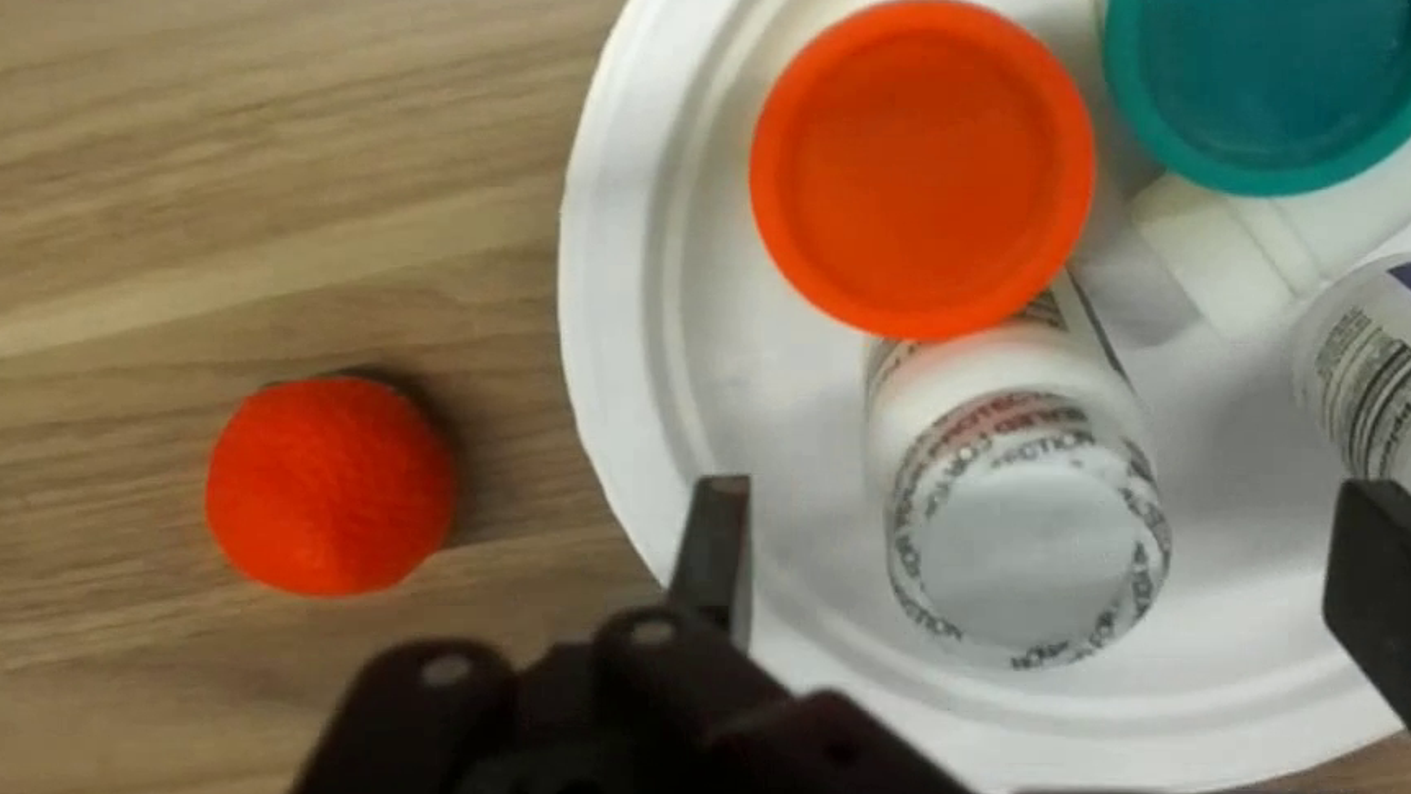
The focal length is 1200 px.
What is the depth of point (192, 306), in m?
0.248
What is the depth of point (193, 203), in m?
0.239
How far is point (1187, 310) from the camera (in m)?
0.240
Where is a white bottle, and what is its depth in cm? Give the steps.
Location: (1009, 452)
Endpoints: (984, 331), (1052, 663)
Span in the image = sqrt((1052 - 984)**2 + (663 - 331)**2) = 339 px
Actual span ~ 5.0 cm
Depth = focal length * actual span / span in the image = 1200 * 5.0 / 339 = 17.7 cm
